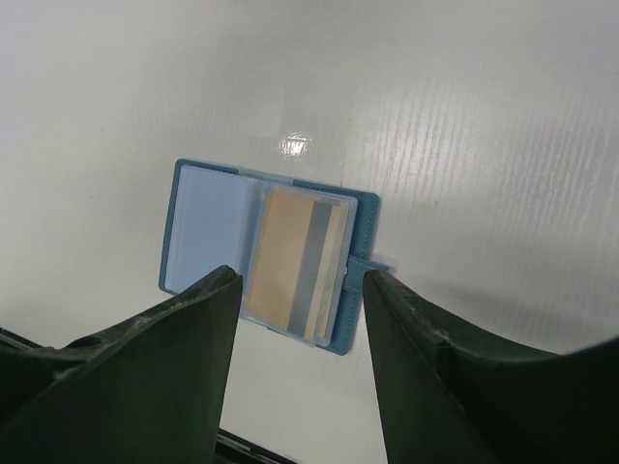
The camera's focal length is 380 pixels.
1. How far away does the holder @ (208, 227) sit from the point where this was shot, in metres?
0.270 metres
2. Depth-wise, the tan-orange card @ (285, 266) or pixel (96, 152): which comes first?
the tan-orange card @ (285, 266)
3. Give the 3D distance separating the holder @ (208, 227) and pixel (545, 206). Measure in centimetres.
20.9 centimetres
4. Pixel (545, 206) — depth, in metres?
0.199 metres
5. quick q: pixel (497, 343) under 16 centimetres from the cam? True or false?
true
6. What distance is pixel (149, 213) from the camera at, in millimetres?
301 millimetres
